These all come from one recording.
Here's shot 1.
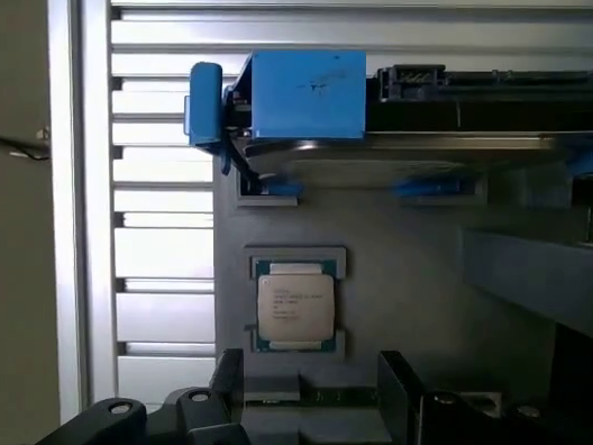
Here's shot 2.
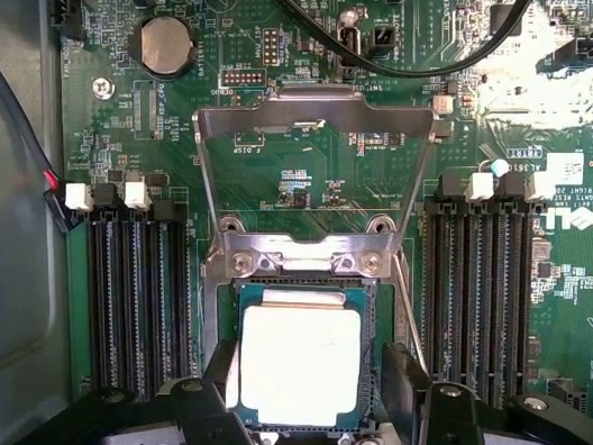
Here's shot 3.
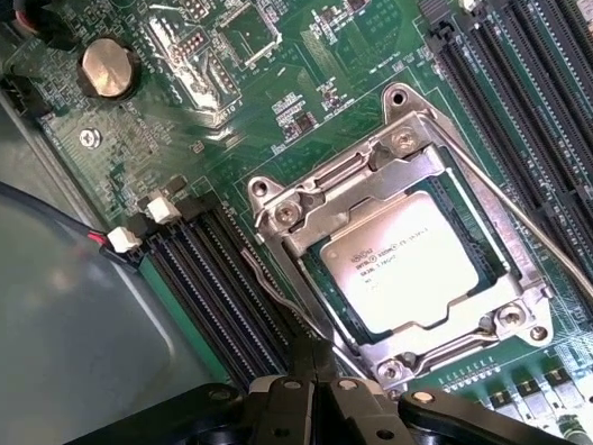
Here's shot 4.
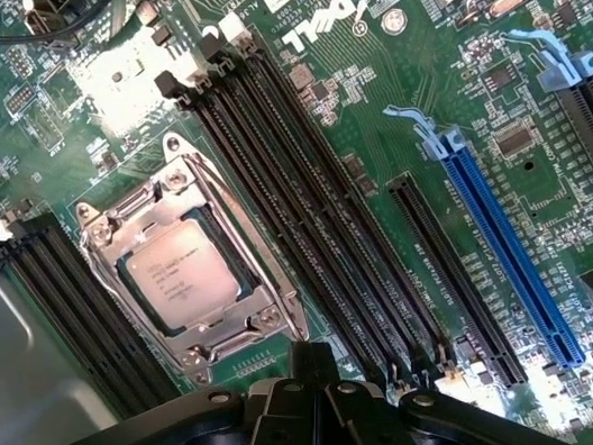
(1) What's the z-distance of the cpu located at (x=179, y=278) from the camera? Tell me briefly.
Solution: Looks like 18.7 cm.
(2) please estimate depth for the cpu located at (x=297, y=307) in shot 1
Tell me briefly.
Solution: 23.9 cm.
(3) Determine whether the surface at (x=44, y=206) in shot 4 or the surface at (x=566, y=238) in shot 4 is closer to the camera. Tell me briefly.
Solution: The surface at (x=566, y=238) in shot 4 is the nearer one.
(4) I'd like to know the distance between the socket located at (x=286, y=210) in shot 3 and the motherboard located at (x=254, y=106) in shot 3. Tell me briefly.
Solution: About 3.8 cm.
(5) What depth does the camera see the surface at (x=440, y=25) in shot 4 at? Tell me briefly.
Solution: About 15.0 cm from the camera.
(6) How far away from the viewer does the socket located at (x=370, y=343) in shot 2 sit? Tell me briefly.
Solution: The depth is 16.3 cm.
